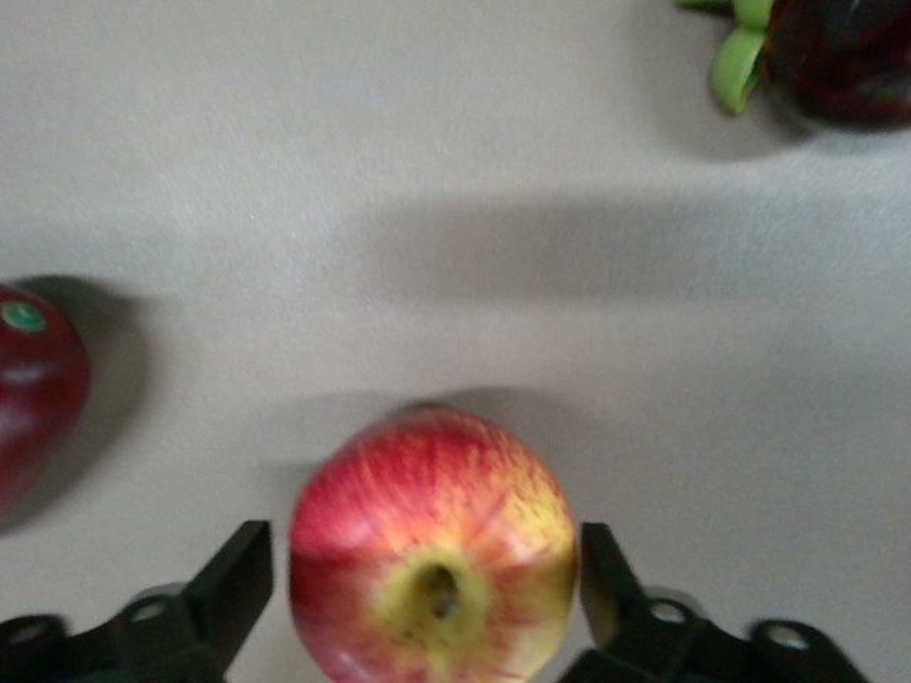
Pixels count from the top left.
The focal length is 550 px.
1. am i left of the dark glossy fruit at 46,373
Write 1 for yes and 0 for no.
0
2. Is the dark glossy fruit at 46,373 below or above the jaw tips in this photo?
above
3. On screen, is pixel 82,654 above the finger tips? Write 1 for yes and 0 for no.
0
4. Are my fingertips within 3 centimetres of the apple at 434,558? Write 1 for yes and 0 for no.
0
